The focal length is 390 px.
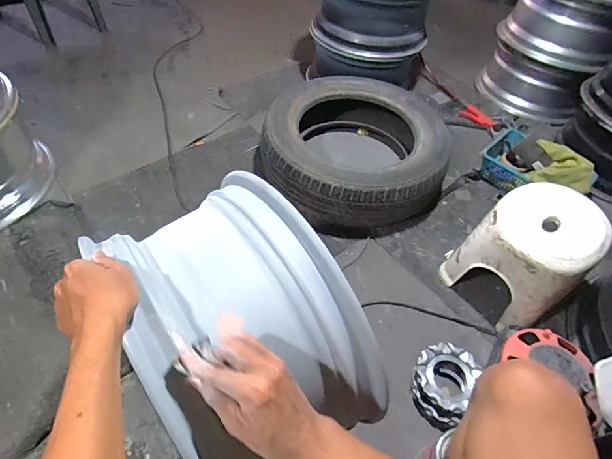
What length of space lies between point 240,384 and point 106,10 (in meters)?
1.986

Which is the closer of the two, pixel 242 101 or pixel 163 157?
pixel 163 157

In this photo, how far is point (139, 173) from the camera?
1.129 metres

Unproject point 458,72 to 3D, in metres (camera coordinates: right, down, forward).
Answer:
(0.598, -0.616, 1.522)

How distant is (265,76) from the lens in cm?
147.9

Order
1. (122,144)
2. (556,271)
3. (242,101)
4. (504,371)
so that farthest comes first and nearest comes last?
(242,101) → (122,144) → (556,271) → (504,371)

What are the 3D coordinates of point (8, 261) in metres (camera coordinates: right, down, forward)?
(-0.694, 0.074, 0.905)

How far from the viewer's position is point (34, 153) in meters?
1.080

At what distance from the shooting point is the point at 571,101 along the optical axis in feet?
3.746

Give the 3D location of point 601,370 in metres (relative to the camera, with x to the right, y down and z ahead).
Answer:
(0.405, 0.193, 0.531)

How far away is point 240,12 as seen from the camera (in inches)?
71.04

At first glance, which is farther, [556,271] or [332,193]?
[332,193]

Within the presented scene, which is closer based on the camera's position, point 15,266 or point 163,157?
point 15,266

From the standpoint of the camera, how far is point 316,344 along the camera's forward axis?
45.5 cm

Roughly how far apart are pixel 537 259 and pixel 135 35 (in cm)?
170.9

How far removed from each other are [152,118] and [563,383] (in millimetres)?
1317

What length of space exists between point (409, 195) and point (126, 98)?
1.059 meters

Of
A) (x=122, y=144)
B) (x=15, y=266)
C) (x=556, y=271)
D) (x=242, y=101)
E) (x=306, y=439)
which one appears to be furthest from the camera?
(x=242, y=101)

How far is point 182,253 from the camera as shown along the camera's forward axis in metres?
0.481

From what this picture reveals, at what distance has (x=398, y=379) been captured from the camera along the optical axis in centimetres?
80.5

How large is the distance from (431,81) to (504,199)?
723 mm

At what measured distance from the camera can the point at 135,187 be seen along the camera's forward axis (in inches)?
42.79

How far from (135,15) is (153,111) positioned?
0.716 meters
